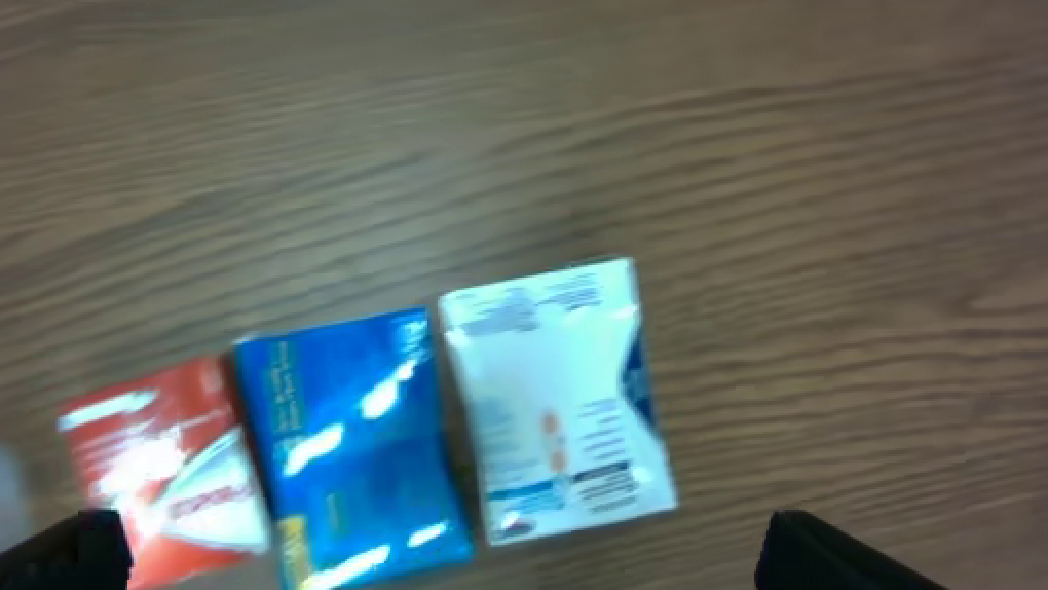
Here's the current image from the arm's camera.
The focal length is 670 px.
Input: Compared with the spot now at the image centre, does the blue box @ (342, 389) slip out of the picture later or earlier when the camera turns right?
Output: earlier
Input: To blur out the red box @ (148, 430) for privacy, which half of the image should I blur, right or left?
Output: left
